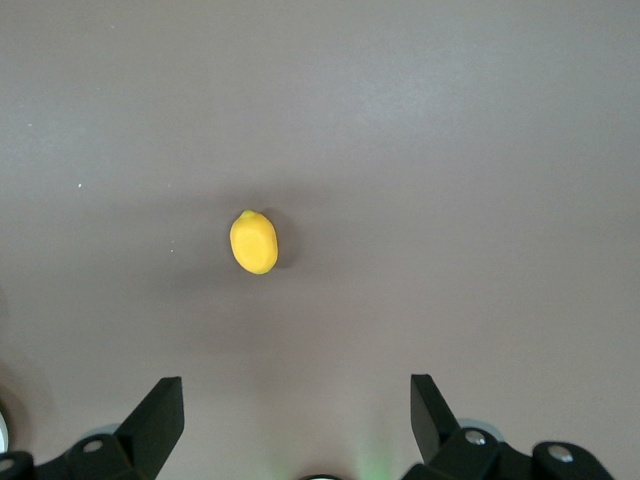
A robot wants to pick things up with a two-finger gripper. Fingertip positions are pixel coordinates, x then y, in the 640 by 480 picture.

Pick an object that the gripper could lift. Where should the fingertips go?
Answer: [[229, 245], [284, 235]]

